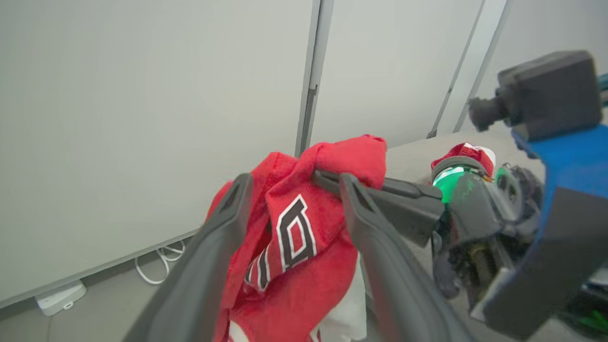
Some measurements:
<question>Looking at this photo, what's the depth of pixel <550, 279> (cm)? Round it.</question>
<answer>It's 7 centimeters away.</answer>
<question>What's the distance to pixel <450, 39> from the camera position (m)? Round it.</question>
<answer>1.17 meters, roughly.</answer>
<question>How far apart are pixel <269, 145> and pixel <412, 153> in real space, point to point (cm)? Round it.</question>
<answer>Looks like 45 centimeters.</answer>
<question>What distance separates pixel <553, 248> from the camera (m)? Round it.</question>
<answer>Close to 0.07 meters.</answer>
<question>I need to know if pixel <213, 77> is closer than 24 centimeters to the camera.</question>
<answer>No.</answer>
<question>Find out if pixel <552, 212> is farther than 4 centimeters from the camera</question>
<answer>Yes.</answer>
